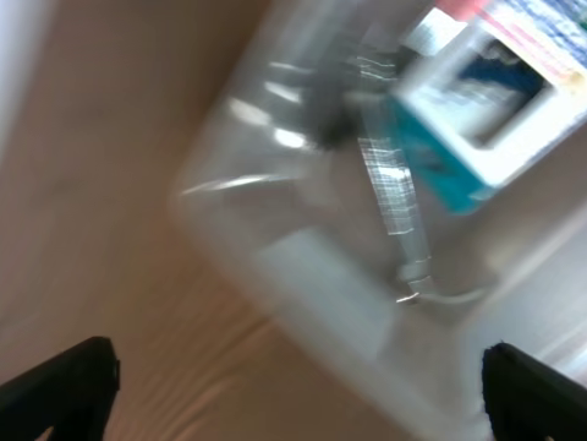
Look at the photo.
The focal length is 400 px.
> ok so point (569, 252) and point (539, 64), which one is further away from the camera in this shot
A. point (539, 64)
B. point (569, 252)
B. point (569, 252)
> So is point (72, 80) further from the camera than 8.1 inches, would you say?
A. No
B. Yes
B. Yes
> Depth difference? point (218, 287) vs. point (548, 337).
A. 4.0 inches
B. 6.9 inches
A. 4.0 inches
